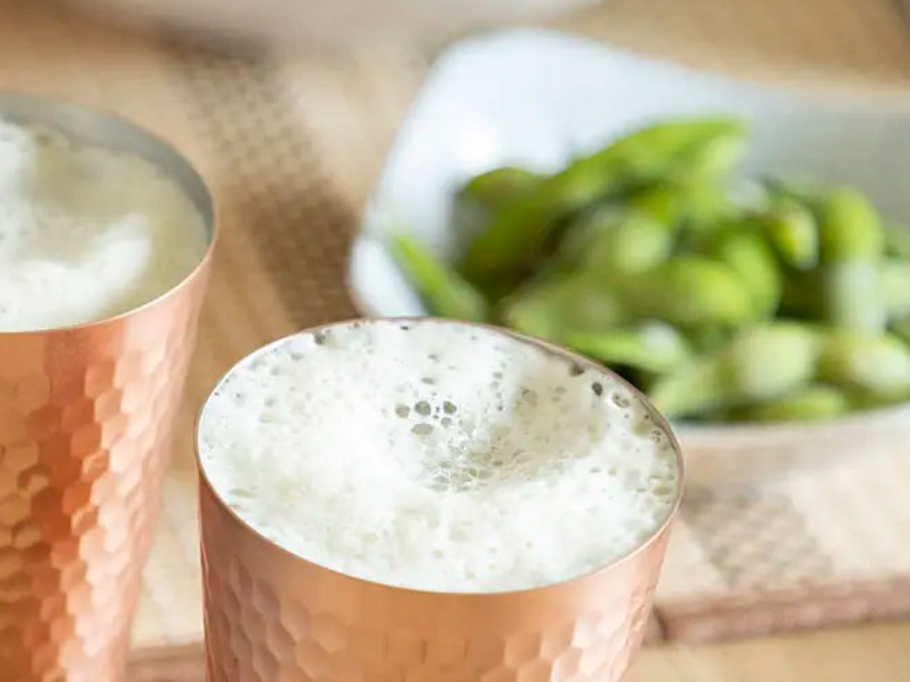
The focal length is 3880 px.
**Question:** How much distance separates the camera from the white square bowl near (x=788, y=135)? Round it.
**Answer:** Around 33 inches.

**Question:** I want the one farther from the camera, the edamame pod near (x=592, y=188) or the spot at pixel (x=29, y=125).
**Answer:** The edamame pod near (x=592, y=188).

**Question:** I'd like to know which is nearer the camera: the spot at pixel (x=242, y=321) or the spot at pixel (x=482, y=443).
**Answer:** The spot at pixel (x=482, y=443).

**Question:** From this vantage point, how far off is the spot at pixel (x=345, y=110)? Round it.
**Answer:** Around 35 inches.

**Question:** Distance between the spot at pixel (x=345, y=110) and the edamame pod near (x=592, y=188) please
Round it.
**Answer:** Around 4 inches.

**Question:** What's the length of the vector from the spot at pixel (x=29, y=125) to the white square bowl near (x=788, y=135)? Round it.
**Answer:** Around 10 inches.

